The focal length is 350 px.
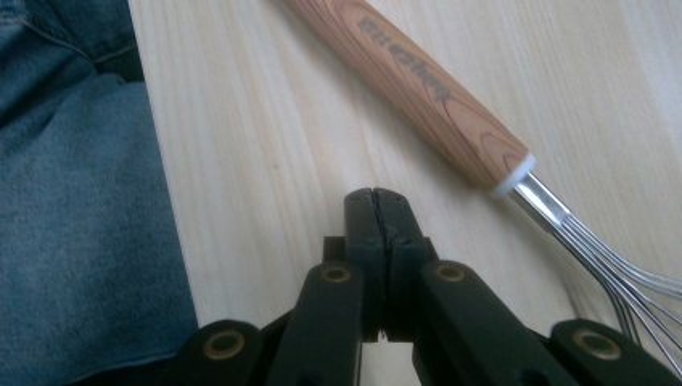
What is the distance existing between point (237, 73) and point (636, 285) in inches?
6.08

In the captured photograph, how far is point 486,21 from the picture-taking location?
13.8 centimetres

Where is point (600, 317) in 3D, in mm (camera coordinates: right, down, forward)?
(88, 42, 117)

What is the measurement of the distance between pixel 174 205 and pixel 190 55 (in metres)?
0.06

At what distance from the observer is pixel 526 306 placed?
0.423ft

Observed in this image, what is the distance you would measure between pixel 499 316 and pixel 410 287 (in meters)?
0.02

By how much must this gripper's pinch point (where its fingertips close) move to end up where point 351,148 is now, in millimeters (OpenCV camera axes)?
(-5, -23, 19)

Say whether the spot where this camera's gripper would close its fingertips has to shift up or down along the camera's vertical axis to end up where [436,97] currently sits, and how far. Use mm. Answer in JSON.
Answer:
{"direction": "up", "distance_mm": 40}

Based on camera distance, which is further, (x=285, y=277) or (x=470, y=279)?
(x=285, y=277)

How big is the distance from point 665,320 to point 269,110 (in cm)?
15.2

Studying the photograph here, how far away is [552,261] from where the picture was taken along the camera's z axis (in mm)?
131

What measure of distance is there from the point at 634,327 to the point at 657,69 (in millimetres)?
102

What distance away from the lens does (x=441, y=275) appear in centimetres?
6.8

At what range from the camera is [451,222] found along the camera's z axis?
13.0 cm

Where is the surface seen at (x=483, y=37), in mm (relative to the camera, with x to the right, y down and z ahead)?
(56, -61, 137)

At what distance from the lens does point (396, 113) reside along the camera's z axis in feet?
0.44

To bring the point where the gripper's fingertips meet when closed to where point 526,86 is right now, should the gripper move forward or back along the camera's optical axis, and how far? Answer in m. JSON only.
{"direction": "forward", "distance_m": 0.024}

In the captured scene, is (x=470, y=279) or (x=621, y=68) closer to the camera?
(x=470, y=279)

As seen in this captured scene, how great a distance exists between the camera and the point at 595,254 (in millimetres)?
111

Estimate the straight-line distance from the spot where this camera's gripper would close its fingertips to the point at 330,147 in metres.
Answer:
0.03

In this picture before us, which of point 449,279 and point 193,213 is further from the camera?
point 193,213

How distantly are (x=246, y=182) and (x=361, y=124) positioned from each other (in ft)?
0.16

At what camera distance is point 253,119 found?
0.427ft

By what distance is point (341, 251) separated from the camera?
0.08 m

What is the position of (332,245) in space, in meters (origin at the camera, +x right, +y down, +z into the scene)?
(-0.002, 0.013, 0.087)
